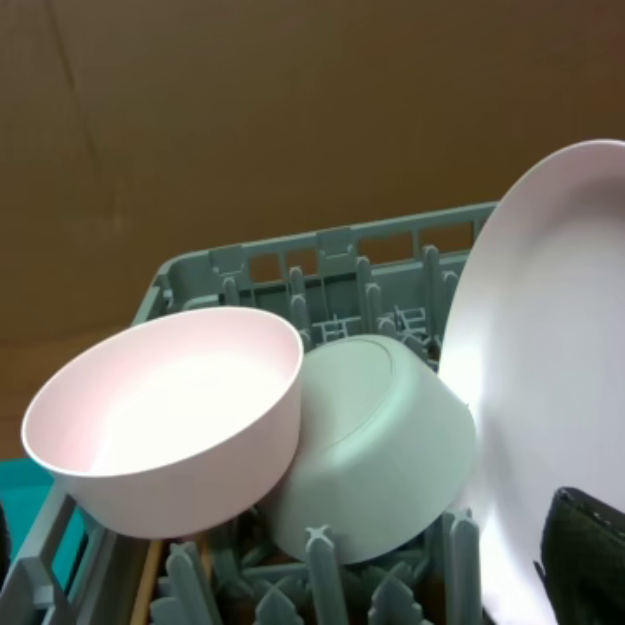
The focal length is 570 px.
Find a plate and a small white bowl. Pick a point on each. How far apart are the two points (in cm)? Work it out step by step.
Plate: pixel (615, 363), depth: about 21.0 cm
Small white bowl: pixel (164, 419), depth: about 26.1 cm
Gap across the image: about 18.2 cm
Depth gap = 26.1 - 21.0 = 5.1 cm
Distance = sqrt(gap across the image^2 + depth gap^2) = sqrt(18.2^2 + 5.1^2) = 18.9 cm
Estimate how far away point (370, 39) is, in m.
0.518
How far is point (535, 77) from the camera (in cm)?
53.5
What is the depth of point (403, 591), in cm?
23.9
